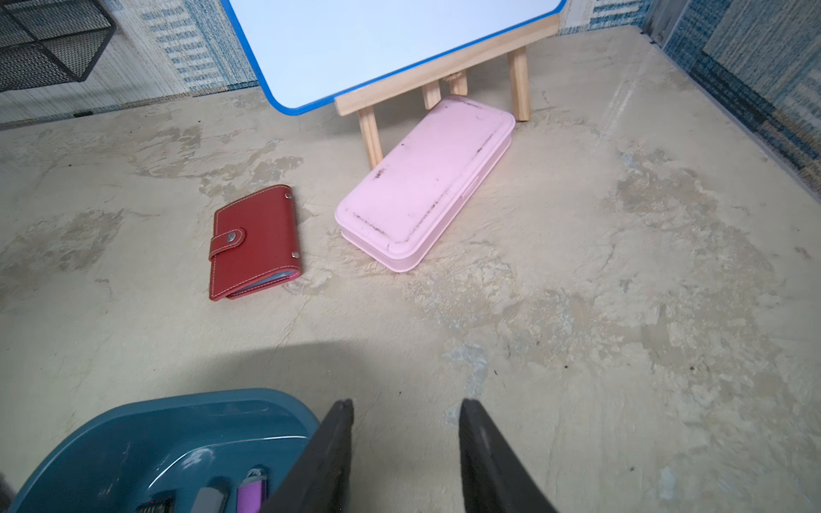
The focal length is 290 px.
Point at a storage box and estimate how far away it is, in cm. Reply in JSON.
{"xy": [394, 214], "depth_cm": 25.1}
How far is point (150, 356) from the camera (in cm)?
24.6
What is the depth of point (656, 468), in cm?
17.0
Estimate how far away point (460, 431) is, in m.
0.098
